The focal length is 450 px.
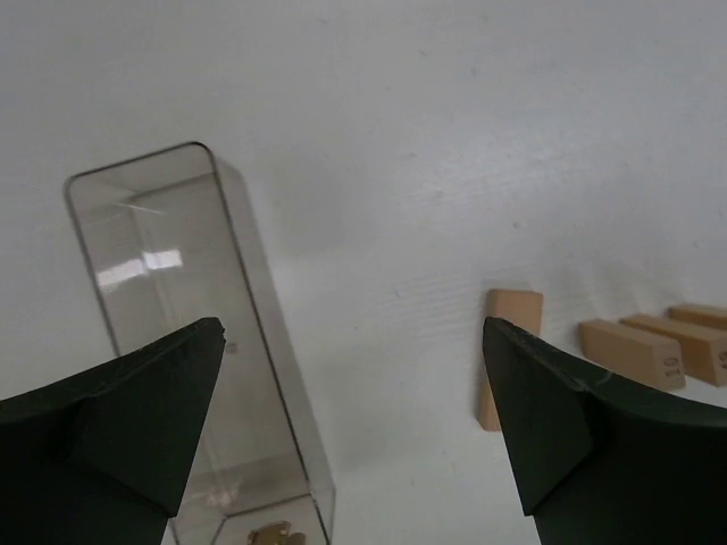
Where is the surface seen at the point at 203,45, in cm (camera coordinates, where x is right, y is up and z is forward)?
(-10.3, 14.7, 27.8)

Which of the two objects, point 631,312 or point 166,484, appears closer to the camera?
point 166,484

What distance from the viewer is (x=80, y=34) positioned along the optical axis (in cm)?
27.7

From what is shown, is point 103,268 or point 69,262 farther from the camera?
point 69,262

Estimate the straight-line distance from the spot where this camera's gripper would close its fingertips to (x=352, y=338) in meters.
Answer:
0.141

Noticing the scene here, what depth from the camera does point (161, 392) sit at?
0.356ft

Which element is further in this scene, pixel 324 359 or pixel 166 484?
pixel 324 359

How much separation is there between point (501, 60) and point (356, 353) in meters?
0.209

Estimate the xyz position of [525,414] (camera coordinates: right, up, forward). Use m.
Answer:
(0.040, -0.034, 0.112)

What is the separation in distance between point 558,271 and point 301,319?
0.556 ft

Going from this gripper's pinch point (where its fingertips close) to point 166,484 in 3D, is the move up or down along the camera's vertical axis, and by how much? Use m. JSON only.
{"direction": "down", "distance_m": 0.035}

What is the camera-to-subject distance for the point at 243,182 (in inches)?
11.12

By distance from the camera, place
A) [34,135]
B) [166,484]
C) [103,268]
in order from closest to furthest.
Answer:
1. [166,484]
2. [103,268]
3. [34,135]

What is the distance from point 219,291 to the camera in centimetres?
28.6

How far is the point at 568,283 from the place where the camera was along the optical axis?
0.946 feet

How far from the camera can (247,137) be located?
0.281 metres

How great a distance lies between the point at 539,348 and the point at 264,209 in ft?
0.701

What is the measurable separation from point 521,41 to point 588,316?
0.182 meters

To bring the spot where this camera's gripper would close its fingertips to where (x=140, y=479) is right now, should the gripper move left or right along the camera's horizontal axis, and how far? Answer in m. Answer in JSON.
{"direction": "left", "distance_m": 0.045}

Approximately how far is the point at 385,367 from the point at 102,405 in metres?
0.217

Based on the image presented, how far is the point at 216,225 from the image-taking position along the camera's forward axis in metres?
0.283

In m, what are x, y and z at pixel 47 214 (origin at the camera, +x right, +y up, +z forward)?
(-0.205, 0.042, 0.282)

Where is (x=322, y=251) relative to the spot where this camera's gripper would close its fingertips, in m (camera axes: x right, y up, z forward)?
(-0.023, 0.034, 0.136)

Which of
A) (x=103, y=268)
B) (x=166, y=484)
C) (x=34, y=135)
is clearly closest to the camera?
(x=166, y=484)

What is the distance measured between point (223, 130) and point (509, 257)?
0.200m

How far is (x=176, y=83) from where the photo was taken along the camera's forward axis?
0.279 metres

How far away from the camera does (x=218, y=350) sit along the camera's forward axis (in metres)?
0.149
